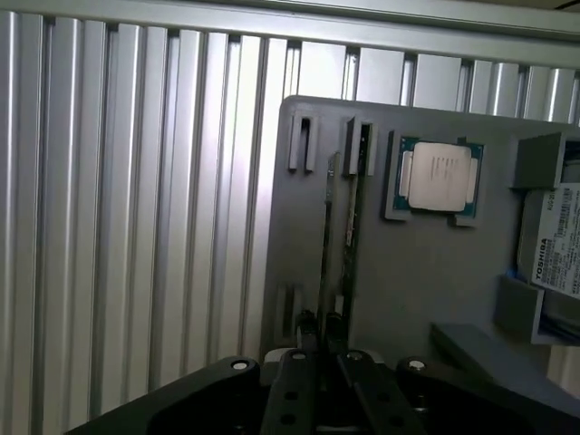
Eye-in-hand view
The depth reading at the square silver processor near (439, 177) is 0.22 m.
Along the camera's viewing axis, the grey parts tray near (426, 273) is 0.24 m out.
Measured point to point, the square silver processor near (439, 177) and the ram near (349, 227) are 0.06 m apart.
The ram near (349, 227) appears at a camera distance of 0.23 m.
